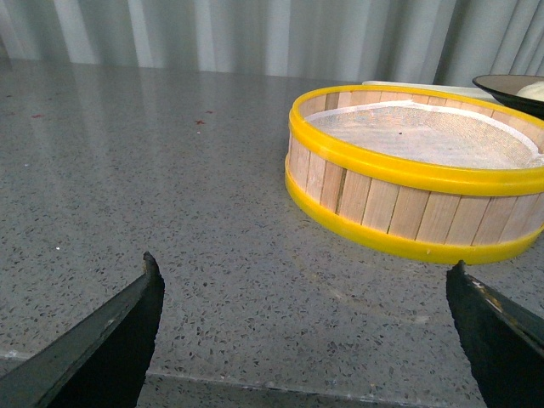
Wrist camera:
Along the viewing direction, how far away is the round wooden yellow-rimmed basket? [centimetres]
21.3 cm.
